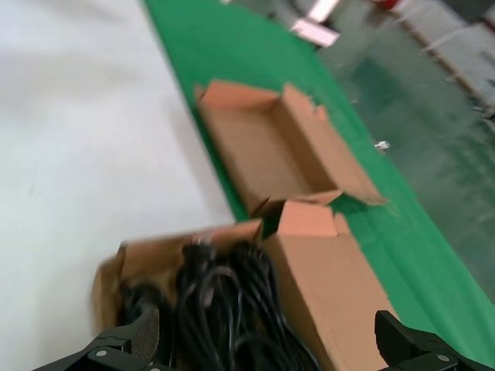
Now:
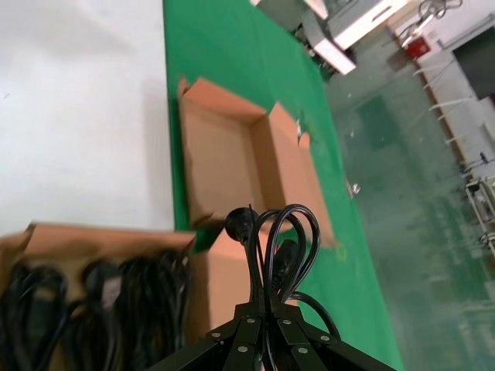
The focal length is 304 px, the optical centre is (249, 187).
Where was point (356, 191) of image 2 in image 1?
[386, 147]
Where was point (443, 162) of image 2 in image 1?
[454, 101]
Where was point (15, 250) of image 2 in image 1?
[114, 273]
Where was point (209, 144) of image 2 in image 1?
[238, 139]
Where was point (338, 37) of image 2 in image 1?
[312, 11]
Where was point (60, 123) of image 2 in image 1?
[107, 155]
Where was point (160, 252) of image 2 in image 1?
[234, 244]
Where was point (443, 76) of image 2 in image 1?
[426, 17]
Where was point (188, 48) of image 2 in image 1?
[189, 58]
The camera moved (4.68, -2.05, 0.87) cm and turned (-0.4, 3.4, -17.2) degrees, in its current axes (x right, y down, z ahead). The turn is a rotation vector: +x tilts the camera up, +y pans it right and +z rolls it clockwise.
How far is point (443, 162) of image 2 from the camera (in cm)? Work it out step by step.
In image 1: (454, 101)
Lens distortion: small
Corrected for the turn = (454, 101) rotated by (0.4, -3.4, 17.2) degrees = (445, 162)
Shift in x = 445 - 443 = 2 px, too small to triangulate
Estimated depth ≈ 573.3 cm
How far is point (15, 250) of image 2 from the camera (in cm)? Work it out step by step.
In image 1: (114, 273)
Lens distortion: small
Corrected for the turn = (114, 273) rotated by (0.4, -3.4, 17.2) degrees = (72, 226)
Shift in x = 72 - 15 = 57 px
Pixels from centre = 72 - 249 = -177 px
Depth = (focal length * move right - pixels from centre * move ahead) / shift = (304 * 4.68 - (-177) * 0.87) / 57 = (1422.72 - (-153.99)) / 57 = 1576.71 / 57 = 27.7 cm
